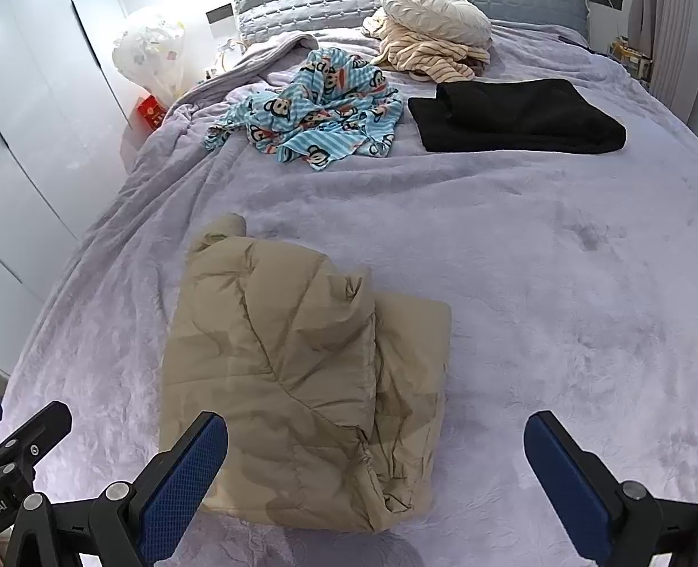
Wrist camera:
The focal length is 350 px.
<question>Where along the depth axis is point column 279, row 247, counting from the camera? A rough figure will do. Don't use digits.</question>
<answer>thirty-six centimetres</answer>
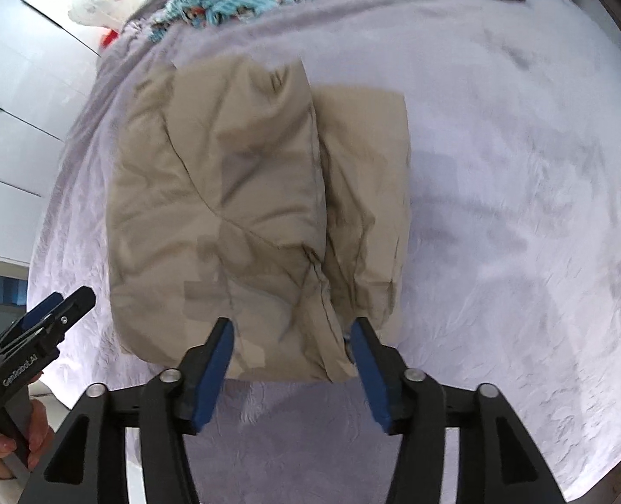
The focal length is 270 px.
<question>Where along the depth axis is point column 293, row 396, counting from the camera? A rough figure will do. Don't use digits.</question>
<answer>twenty-one centimetres</answer>
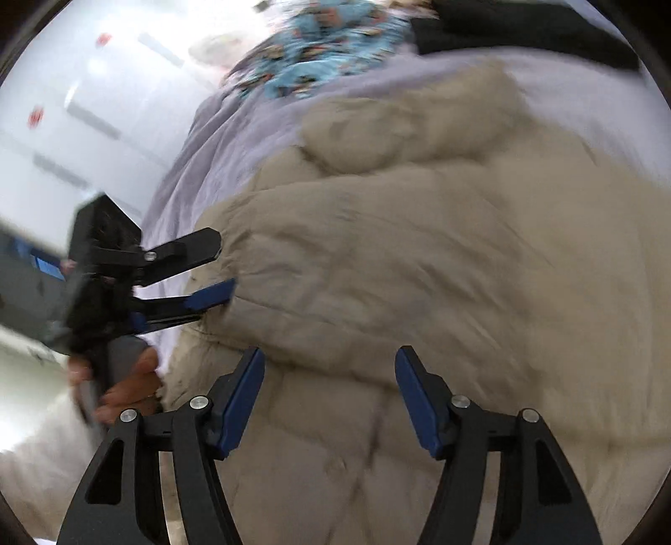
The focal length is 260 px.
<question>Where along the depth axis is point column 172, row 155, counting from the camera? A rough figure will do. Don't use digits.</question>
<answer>one hundred twenty-three centimetres</answer>
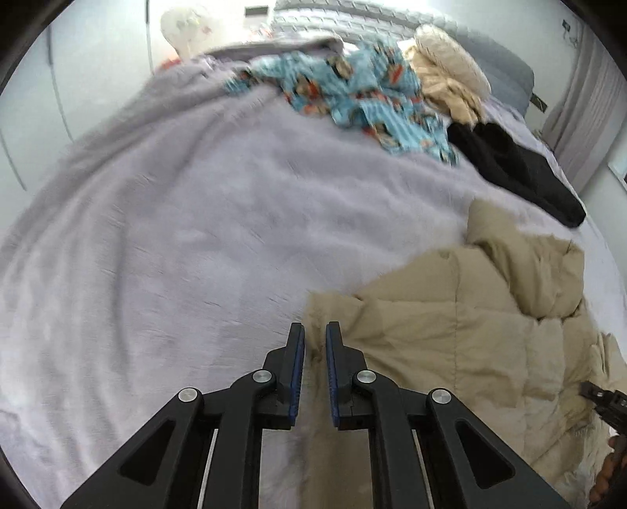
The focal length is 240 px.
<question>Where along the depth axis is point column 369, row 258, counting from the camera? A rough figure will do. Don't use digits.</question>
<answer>twenty-one centimetres</answer>
